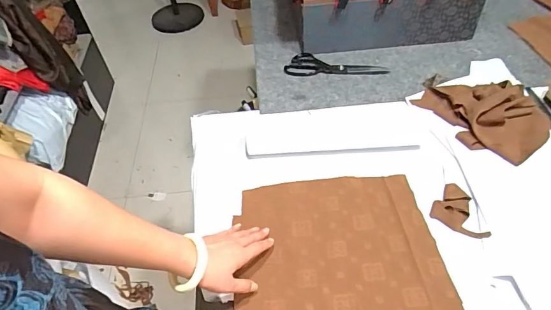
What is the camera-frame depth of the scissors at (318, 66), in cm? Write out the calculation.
Edge pixels: (283, 68), (388, 69)
Physical size across the line of sight ≈ 26.6 cm
Size in pixels = √((388 − 283)² + (69 − 68)²) = 105 px
Focal length ≈ 390 px
Depth = focal length × physical size ÷ size in pixels = 390 × 26.6 ÷ 105 = 98.8 cm
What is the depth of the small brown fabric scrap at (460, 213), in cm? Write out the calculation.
Edge pixels: (433, 201), (490, 235)
Physical size across the line of sight ≈ 12.3 cm
Size in pixels = √((490 − 433)² + (235 − 201)²) = 66 px
Depth = focal length × physical size ÷ size in pixels = 390 × 12.3 ÷ 66 = 72.7 cm
